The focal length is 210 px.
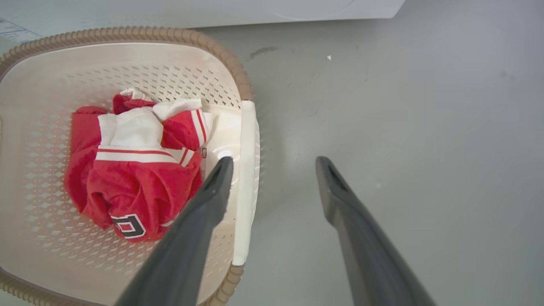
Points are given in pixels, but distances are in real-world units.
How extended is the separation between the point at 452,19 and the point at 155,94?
45.3 cm

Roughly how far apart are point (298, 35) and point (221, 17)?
11.8cm

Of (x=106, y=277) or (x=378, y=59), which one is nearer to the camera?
(x=106, y=277)

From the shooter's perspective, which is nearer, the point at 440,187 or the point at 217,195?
the point at 217,195

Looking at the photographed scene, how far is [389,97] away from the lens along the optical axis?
0.300 m

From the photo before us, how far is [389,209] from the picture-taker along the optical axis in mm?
288

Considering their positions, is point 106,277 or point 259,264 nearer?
point 106,277

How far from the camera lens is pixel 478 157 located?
0.277 metres

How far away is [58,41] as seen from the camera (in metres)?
0.200

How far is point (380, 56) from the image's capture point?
1.000 feet

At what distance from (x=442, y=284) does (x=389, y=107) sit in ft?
0.835

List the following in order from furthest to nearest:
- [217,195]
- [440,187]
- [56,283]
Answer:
1. [440,187]
2. [56,283]
3. [217,195]

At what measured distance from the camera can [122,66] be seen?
0.237 meters

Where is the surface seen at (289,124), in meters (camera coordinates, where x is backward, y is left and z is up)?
(-0.318, -0.030, 0.040)

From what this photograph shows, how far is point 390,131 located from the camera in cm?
29.6

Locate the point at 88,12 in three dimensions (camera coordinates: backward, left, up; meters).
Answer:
(-0.283, 0.256, 0.197)

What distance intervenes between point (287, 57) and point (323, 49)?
5.7cm

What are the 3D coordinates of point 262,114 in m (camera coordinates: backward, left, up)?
(-0.323, 0.011, 0.055)

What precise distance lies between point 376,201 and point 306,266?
0.137 meters

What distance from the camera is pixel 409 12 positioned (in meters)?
0.302

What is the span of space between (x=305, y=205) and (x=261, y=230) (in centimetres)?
7.5

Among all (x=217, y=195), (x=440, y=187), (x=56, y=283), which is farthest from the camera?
(x=440, y=187)

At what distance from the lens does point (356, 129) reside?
0.997 ft
